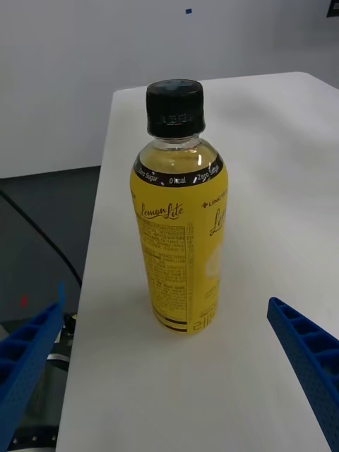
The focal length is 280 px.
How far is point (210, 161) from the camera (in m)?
0.16
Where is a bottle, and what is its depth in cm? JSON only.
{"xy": [181, 218], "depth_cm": 16.0}
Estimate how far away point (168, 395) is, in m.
0.21
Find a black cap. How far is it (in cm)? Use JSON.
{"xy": [175, 106], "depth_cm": 13.5}
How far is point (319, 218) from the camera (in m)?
0.36
